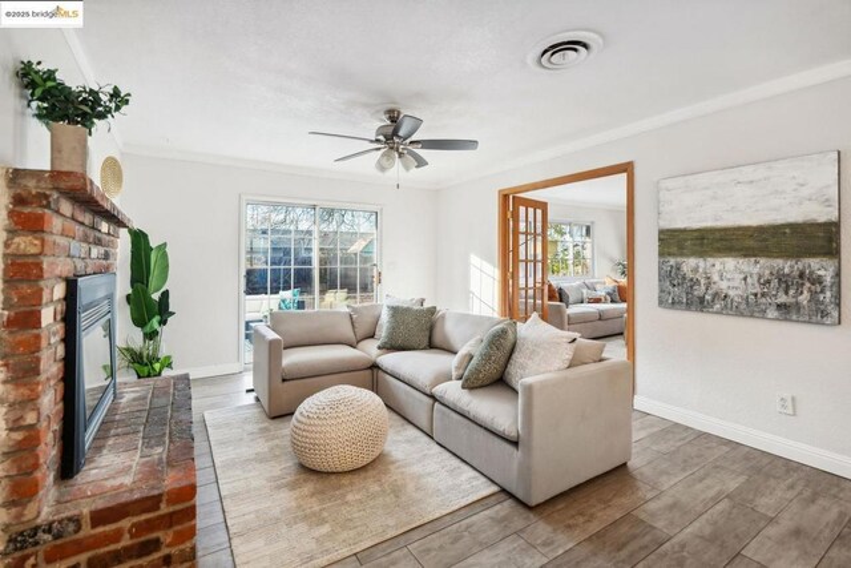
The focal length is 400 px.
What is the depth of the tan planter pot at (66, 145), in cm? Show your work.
Opposite edges: (68, 124), (68, 171)
Physical size ≈ 18.2 cm
Size in the image = 171 − 124 = 47 px
Distance from the camera = focal length × physical size / size in the image = 400 × 18.2 / 47 = 154.9 cm
